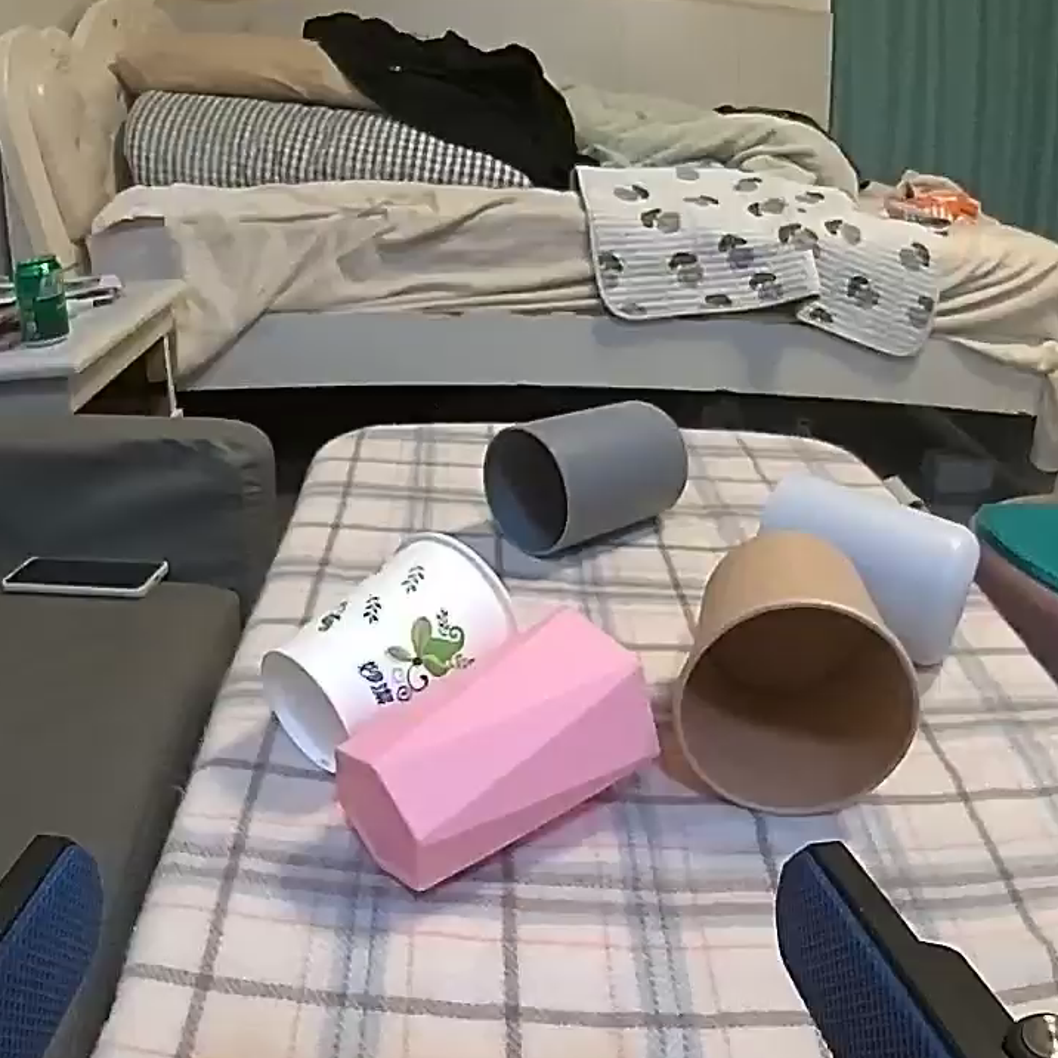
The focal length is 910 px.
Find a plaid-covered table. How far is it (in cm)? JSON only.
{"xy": [545, 1038], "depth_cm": 23.6}
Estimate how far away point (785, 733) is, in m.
0.34
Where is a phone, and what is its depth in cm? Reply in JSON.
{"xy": [83, 575], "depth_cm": 86.1}
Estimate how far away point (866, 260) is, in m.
1.40
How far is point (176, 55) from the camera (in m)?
1.61
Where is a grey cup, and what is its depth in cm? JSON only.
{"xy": [582, 476], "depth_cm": 45.5}
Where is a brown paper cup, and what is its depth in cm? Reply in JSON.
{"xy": [797, 676], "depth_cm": 36.5}
